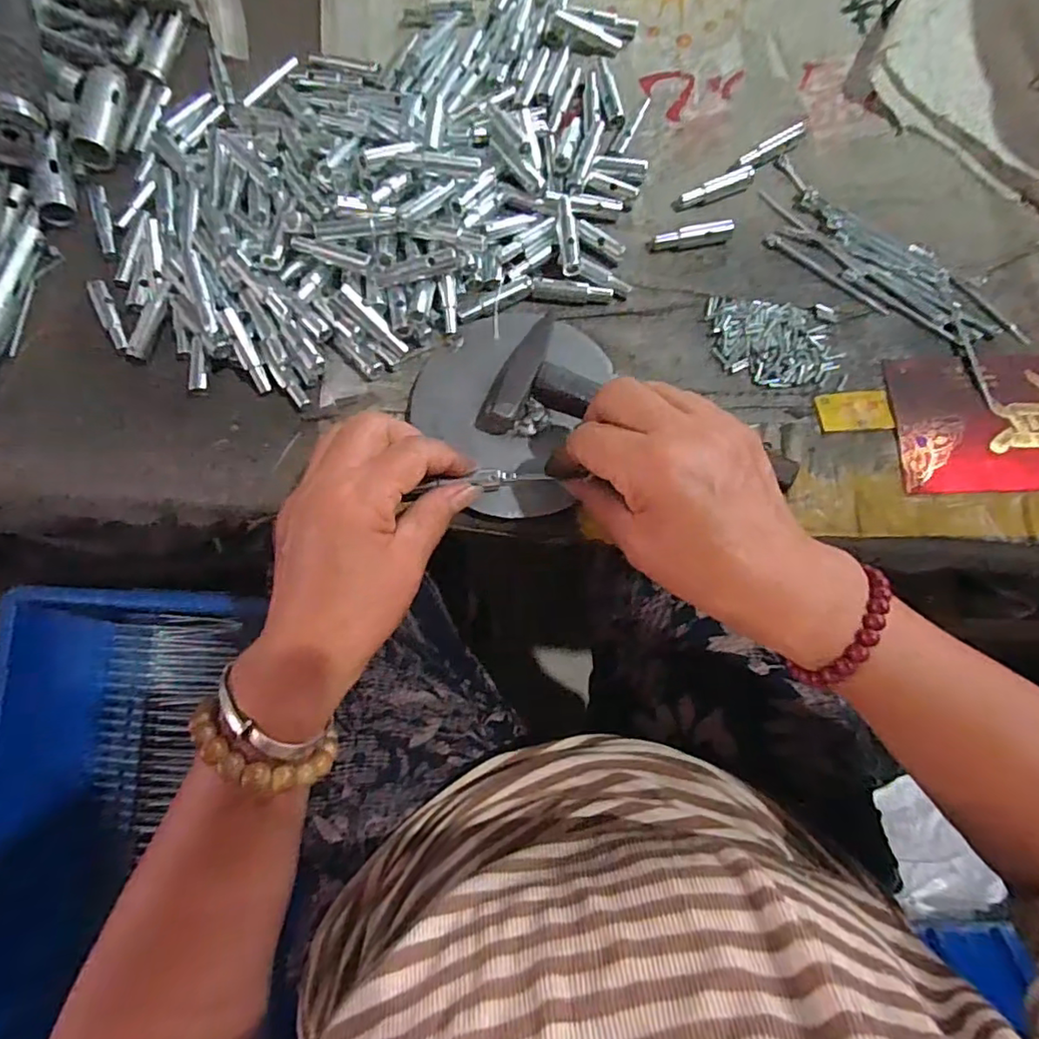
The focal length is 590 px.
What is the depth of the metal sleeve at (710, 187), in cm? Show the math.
Opposite edges: (674, 209), (756, 171)
Physical size: about 5.9 cm
Apparent size = sqrt((756 - 674)^2 + (209 - 171)^2) = 90 px
Depth = focal length * physical size / apparent size = 590 * 5.9 / 90 = 38.7 cm
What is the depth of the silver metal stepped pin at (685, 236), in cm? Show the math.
Opposite edges: (647, 244), (734, 231)
Physical size: about 5.6 cm
Apparent size = sqrt((734 - 647)^2 + (244 - 231)^2) = 88 px
Depth = focal length * physical size / apparent size = 590 * 5.6 / 88 = 37.5 cm
